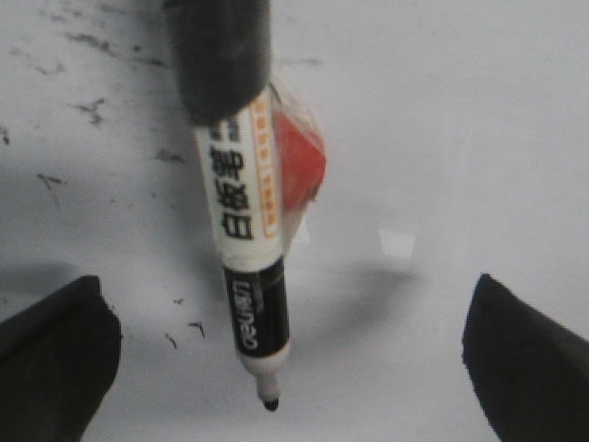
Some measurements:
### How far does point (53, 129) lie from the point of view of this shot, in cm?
11.7 centimeters

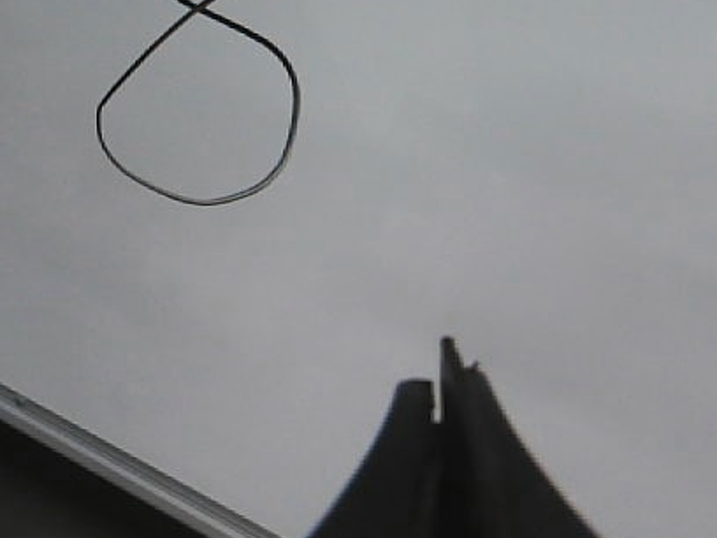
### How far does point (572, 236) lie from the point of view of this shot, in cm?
34.0 centimeters

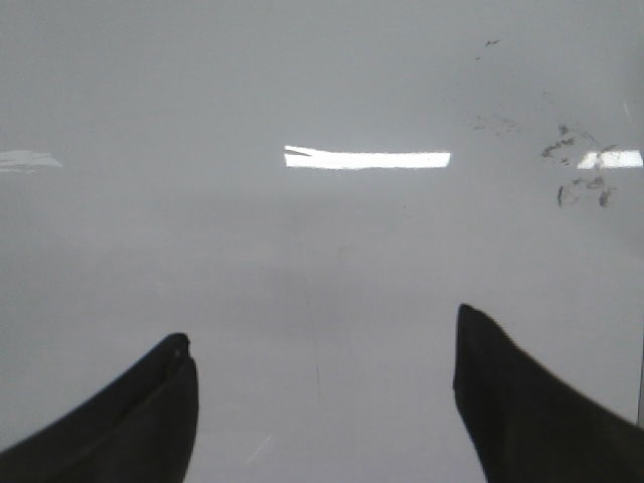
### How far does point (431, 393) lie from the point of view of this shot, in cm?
37.1 centimeters

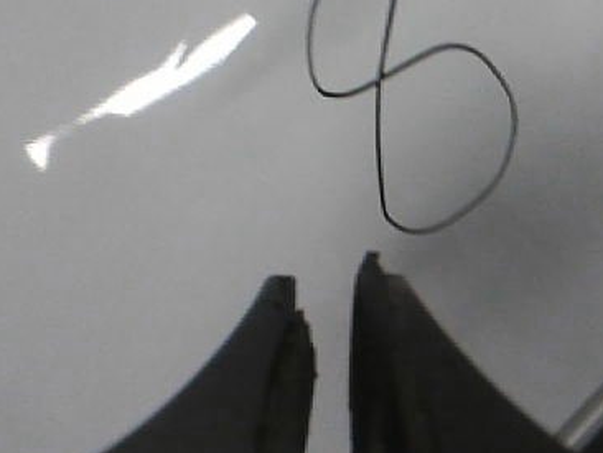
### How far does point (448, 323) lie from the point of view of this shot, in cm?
43.7 centimeters

